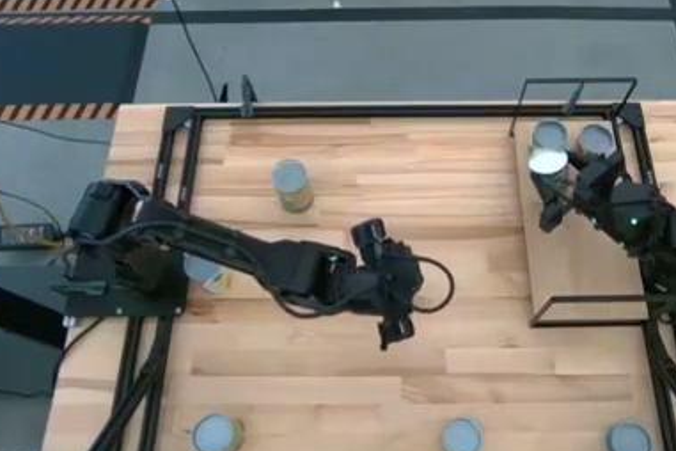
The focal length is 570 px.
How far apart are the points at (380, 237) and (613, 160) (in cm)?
41.6
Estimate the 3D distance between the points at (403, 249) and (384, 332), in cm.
13.7
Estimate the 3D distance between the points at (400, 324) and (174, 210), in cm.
34.6
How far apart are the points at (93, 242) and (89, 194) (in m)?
0.063
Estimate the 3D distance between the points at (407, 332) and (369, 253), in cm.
12.9
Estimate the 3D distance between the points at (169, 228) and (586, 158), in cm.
67.6
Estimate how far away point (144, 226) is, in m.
0.640
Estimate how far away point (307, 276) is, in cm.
69.7
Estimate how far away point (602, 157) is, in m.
0.957
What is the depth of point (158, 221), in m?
0.647
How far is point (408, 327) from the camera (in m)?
0.811
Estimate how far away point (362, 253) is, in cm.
86.3
